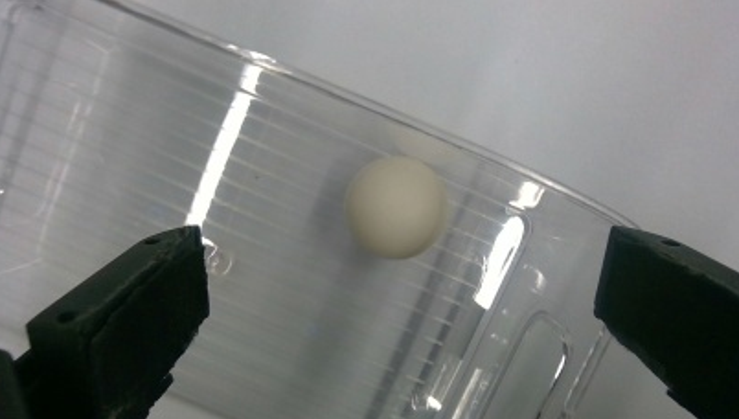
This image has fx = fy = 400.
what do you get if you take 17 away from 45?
it's 28

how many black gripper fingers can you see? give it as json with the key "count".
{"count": 2}

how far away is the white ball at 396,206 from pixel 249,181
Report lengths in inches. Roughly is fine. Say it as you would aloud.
Three inches

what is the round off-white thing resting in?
it's resting in a clear plastic tray.

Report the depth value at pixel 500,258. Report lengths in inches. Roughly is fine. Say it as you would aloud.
Seven inches

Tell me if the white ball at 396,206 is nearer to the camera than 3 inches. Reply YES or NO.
NO

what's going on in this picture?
a pale round ball sits in a clear plastic tray on a white surface, with two black gripper fingers at the sides.

